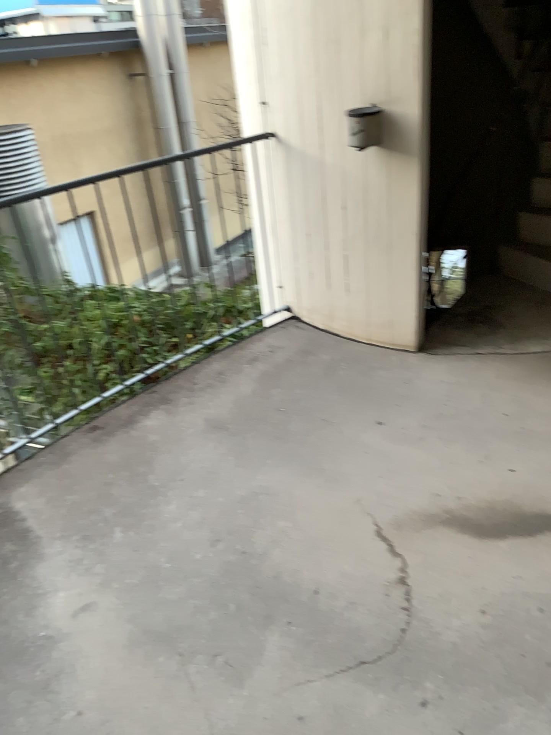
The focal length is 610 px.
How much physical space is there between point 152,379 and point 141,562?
4.05ft

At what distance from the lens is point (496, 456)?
7.56ft

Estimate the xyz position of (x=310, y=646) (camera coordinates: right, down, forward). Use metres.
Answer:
(0.10, 0.78, 1.66)

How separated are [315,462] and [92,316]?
1259mm

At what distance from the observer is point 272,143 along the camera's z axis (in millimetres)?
3150

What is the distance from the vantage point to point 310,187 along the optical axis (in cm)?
305

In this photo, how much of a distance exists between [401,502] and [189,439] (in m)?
0.93

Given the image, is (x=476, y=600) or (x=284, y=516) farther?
(x=284, y=516)

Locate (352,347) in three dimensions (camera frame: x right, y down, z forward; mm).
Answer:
(410, -63, 3189)

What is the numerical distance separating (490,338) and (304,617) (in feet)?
6.35

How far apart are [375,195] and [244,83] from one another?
1003mm

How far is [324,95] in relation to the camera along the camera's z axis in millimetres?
2760

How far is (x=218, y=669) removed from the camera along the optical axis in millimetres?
1618

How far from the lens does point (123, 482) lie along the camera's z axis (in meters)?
2.36

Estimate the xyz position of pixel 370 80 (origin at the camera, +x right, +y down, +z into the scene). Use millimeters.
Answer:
(409, -1190, 2613)

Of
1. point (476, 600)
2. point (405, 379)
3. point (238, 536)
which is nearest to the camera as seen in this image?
point (476, 600)

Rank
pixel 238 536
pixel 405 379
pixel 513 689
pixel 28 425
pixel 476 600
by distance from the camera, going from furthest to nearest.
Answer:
1. pixel 405 379
2. pixel 28 425
3. pixel 238 536
4. pixel 476 600
5. pixel 513 689

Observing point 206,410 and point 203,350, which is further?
point 203,350

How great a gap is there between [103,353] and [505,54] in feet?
10.3

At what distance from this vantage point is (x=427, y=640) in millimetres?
1644

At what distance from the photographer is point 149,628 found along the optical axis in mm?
1749

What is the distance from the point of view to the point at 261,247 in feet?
11.4

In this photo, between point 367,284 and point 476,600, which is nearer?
point 476,600
